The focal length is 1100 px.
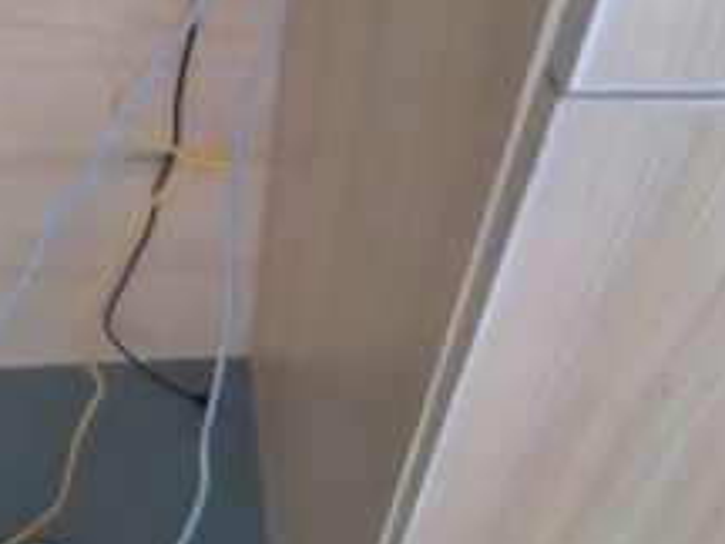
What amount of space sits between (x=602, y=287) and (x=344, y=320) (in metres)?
0.250

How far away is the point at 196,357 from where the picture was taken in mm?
1182

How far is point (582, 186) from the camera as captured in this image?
0.408 m

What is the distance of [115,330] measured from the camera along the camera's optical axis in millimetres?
1130

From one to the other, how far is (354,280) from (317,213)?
0.112 metres

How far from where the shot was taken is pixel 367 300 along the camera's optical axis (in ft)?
2.045

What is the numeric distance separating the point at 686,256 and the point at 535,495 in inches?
6.49

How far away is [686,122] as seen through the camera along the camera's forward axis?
1.287 ft

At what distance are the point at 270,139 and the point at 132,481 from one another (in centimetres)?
37.4

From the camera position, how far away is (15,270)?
104.0cm

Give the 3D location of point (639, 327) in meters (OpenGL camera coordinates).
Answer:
(0.111, -0.024, -0.473)

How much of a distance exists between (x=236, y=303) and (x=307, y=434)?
0.316m

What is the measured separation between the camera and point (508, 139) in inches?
15.78

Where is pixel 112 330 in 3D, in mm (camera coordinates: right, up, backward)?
(-261, -65, -1129)

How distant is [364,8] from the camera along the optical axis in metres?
0.596

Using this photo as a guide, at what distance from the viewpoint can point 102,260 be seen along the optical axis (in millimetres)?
1047

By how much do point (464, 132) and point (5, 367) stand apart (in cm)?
82.8

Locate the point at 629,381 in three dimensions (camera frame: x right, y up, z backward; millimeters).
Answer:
(112, -48, -497)
